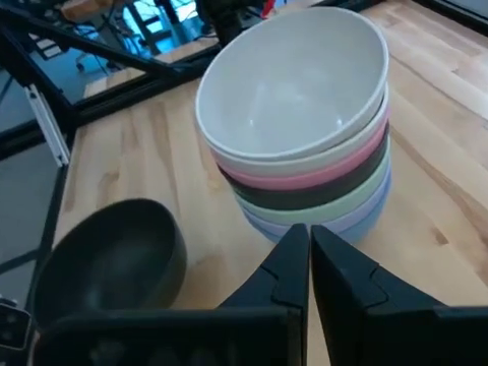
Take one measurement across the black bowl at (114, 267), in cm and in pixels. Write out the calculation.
Actual size ≈ 15.0 cm
Edges: (40, 272), (184, 247)
Apparent size = √((184 − 40)² + (272 − 247)²) = 146 px
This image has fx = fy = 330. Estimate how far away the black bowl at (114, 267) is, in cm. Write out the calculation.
Distance from the camera = focal length × actual size ÷ apparent size = 330 × 15.0 ÷ 146 = 33.9 cm
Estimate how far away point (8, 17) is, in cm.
51.9
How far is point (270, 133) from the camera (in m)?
0.290
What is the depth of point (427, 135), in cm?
41.8
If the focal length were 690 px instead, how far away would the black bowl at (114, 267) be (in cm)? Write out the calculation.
Distance from the camera = focal length × actual size ÷ apparent size = 690 × 15.0 ÷ 146 = 70.9 cm
